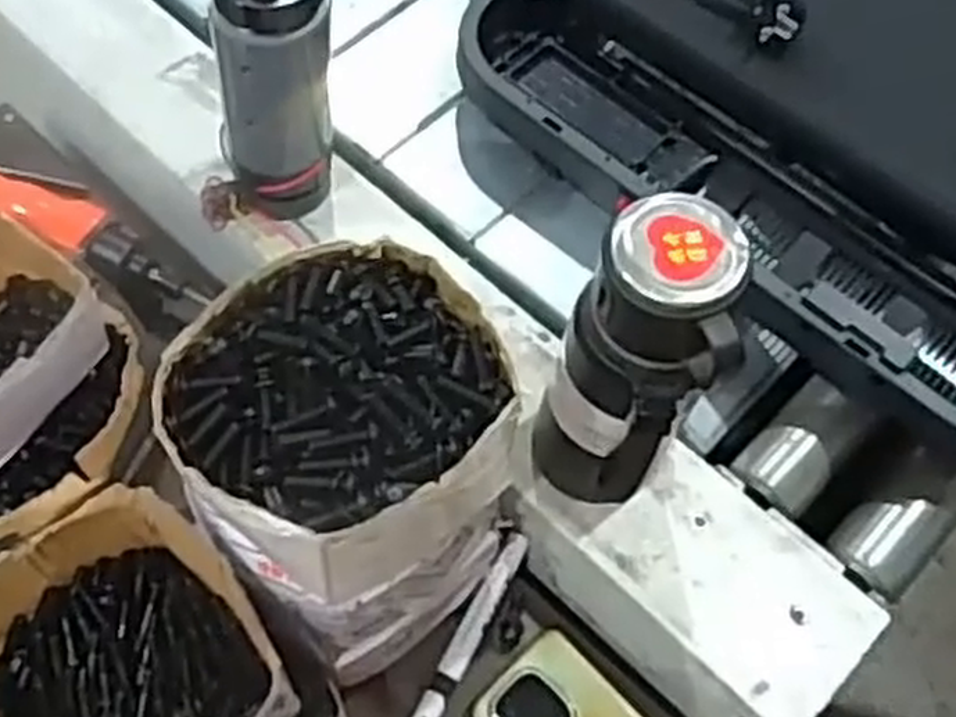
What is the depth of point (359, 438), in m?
0.53
